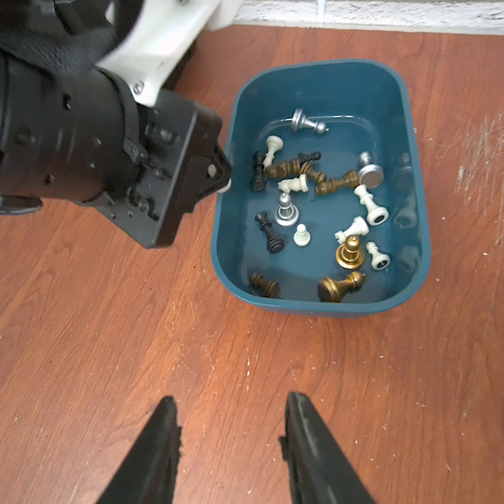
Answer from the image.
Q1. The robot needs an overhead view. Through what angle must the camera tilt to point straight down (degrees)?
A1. 27 deg.

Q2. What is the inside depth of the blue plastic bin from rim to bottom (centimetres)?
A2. 6.2 cm.

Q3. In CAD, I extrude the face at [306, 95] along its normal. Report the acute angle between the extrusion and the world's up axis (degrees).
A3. 83 deg.

